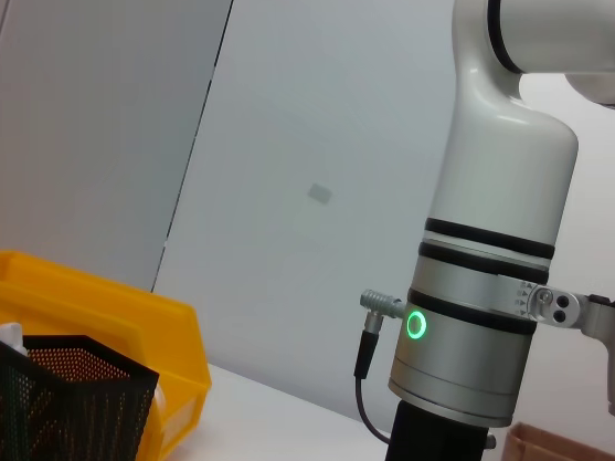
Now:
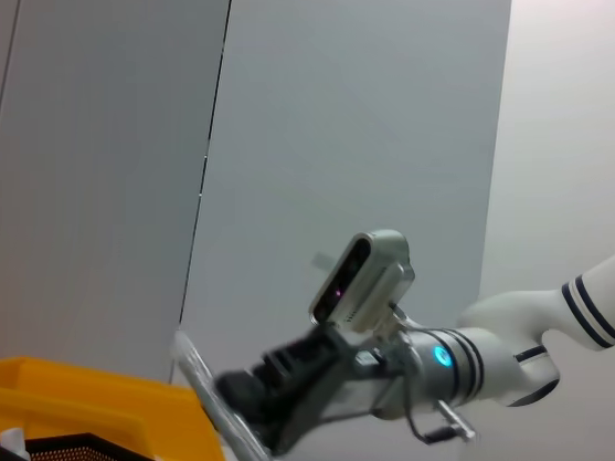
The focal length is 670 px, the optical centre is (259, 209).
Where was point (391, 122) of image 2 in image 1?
[409, 58]
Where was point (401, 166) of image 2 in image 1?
[413, 105]
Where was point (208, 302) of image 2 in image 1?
[198, 219]
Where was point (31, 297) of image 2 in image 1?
[25, 192]
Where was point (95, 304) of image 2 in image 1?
[88, 207]
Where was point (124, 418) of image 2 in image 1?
[120, 324]
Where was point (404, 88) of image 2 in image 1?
[428, 24]
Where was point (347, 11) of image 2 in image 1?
out of view
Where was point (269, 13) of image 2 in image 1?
out of view
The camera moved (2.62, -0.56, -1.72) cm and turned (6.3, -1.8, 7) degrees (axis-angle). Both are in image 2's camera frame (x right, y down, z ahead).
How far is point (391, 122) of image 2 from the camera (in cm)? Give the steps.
Match in image 1: (409, 58)
Lens distortion: small
Corrected for the turn = (409, 58) rotated by (-6.3, 1.8, -7) degrees = (413, 115)
Parallax in x = 413 − 391 = 22 px
Pixels from centre = 413 − 259 = 154 px
Depth = (focal length × move right − pixels from centre × move ahead) ÷ parallax = (670 × 2.62 − 154 × (-1.72)) ÷ 22 = (1755.4 − (-264.88)) ÷ 22 = 2020.28 ÷ 22 = 91.8 cm
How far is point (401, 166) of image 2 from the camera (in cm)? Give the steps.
Match in image 1: (413, 105)
Lens distortion: small
Corrected for the turn = (413, 105) rotated by (-6.3, 1.8, -7) degrees = (424, 160)
Parallax in x = 424 − 401 = 23 px
Pixels from centre = 424 − 259 = 165 px
Depth = (focal length × move right − pixels from centre × move ahead) ÷ parallax = (670 × 2.62 − 165 × (-1.72)) ÷ 23 = (1755.4 − (-283.8)) ÷ 23 = 2039.2 ÷ 23 = 88.7 cm
